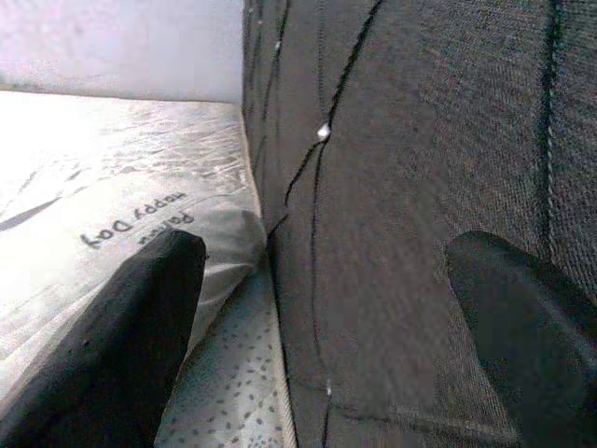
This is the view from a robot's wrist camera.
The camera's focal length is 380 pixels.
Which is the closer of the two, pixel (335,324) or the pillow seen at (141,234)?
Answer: pixel (335,324)
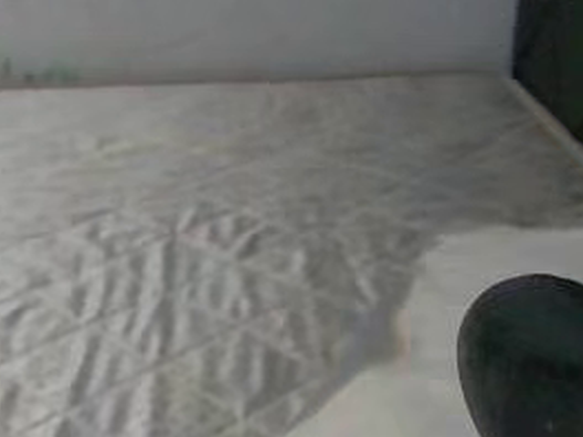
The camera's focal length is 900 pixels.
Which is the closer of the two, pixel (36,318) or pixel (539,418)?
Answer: pixel (539,418)
